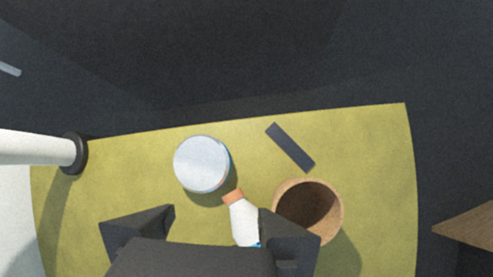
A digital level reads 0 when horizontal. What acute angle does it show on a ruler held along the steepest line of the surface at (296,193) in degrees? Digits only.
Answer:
0
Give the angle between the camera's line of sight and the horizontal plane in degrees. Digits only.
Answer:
81
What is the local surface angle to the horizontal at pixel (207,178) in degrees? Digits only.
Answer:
0
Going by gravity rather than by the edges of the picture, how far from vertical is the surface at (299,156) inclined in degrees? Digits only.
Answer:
90
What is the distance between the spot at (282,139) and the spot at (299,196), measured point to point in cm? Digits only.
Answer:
8.8
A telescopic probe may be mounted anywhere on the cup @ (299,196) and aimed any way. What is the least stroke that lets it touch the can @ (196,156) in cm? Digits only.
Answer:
6.9
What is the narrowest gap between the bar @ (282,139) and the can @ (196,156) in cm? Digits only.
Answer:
6.1
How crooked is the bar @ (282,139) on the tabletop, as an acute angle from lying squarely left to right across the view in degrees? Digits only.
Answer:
46
